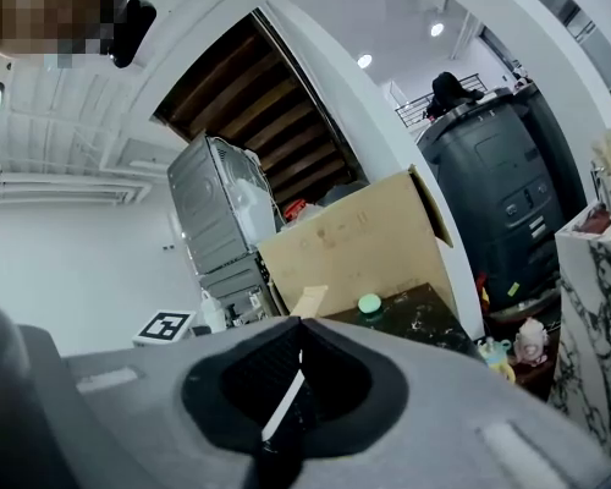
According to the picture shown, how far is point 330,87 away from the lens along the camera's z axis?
107.3 centimetres

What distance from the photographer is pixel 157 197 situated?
8.314ft

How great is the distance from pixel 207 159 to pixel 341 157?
1725 millimetres

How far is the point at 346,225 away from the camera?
536mm

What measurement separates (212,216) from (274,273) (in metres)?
0.694

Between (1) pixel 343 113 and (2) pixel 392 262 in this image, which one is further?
(1) pixel 343 113

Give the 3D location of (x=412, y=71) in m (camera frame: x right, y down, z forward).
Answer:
(3.285, -5.052, 3.763)

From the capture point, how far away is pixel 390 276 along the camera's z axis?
0.540 meters

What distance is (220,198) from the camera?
1.039 metres

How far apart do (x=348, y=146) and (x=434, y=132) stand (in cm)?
181.1

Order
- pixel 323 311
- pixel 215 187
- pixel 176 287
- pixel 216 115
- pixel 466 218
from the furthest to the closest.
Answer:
pixel 176 287, pixel 216 115, pixel 215 187, pixel 466 218, pixel 323 311

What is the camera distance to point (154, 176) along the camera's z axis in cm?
194.0

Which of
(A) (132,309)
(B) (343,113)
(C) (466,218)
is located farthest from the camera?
(A) (132,309)

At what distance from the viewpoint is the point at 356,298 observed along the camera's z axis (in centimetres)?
58.5

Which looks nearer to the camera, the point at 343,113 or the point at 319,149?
the point at 343,113

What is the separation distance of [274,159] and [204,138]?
1.197 m

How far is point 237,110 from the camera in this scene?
1593 millimetres

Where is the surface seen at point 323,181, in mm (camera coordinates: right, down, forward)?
(256, -887, 2522)

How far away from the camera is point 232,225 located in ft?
3.405

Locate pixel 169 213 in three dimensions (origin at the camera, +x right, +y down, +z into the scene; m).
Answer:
(-2.315, -0.498, 2.677)

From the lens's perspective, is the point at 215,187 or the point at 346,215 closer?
the point at 346,215

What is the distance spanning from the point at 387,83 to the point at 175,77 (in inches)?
233.59

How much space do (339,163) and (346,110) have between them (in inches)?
49.64
